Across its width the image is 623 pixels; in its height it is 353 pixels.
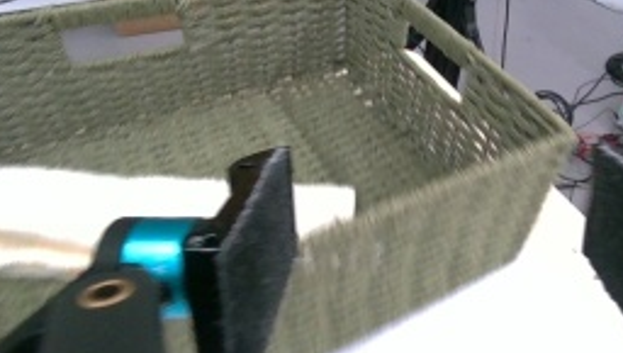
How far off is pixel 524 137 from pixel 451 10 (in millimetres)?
1050

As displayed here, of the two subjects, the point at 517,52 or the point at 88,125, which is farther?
the point at 517,52

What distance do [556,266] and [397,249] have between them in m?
0.155

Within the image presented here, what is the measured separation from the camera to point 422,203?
247 millimetres

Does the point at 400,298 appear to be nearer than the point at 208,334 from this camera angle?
No

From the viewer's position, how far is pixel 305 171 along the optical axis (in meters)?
0.410

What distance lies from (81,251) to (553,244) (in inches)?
12.58

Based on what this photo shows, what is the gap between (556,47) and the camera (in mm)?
1766

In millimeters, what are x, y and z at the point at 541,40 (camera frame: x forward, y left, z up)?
(1800, -829, 492)

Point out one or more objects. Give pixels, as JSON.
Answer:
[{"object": "basket", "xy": [444, 166]}]

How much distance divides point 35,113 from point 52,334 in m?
0.405

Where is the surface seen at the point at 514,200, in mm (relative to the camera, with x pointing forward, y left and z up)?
(292, -117, -14)

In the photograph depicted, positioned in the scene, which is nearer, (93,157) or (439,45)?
(439,45)

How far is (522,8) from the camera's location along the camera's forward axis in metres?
1.956

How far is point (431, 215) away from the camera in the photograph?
25.9 centimetres

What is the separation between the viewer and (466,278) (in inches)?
13.13

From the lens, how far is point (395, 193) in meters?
0.389

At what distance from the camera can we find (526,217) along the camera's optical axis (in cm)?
31.4
